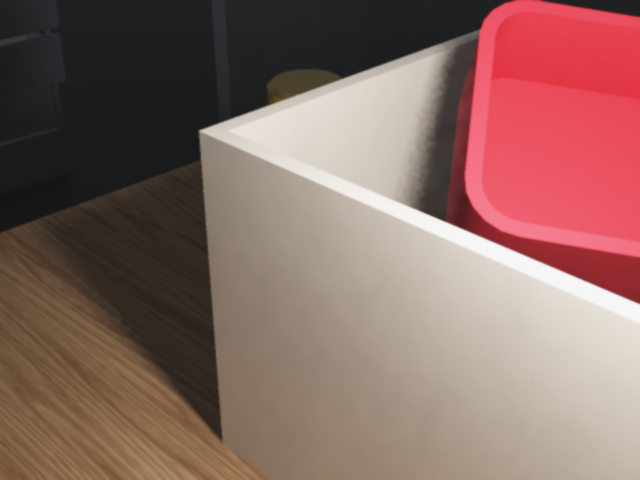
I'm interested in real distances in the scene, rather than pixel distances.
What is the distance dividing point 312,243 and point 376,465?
4.97 inches

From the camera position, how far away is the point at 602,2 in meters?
4.486

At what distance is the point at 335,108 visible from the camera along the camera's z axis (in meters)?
0.595

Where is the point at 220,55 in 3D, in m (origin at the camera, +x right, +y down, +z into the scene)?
(-0.243, -0.450, 2.435)

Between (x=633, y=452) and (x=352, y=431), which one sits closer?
(x=633, y=452)

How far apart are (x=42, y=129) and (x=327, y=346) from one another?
8.222 feet

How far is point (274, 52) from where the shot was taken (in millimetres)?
2513

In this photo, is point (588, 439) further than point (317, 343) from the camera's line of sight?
No

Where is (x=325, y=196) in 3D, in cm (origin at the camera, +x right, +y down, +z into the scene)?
(0.3, -2.1, 48.2)

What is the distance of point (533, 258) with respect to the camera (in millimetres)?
479

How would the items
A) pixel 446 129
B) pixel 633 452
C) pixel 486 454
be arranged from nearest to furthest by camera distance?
pixel 633 452 → pixel 486 454 → pixel 446 129

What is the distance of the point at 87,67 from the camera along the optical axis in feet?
12.472

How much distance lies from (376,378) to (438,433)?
4.3 cm

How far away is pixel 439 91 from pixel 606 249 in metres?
0.232

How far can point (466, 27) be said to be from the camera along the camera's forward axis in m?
4.186

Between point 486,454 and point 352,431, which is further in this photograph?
point 352,431

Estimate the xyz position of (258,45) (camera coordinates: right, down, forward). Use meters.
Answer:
(-0.152, -0.481, 2.468)

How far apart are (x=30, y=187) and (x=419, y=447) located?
2.574m

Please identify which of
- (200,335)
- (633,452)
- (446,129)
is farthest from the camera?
(200,335)

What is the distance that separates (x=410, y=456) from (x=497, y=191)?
5.89 inches

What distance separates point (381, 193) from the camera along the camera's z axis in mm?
657

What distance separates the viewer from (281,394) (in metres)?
0.574

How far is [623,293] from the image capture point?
0.495 meters
